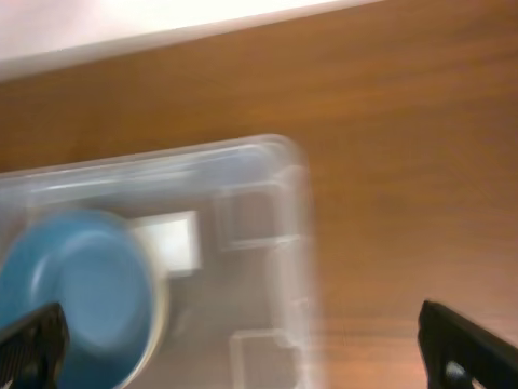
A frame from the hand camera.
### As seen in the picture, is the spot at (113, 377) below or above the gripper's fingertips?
below

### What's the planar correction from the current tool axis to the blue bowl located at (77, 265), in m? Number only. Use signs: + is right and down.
-0.200, 0.192

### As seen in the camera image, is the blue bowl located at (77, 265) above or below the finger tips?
above

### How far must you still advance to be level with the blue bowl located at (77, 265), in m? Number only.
0.287

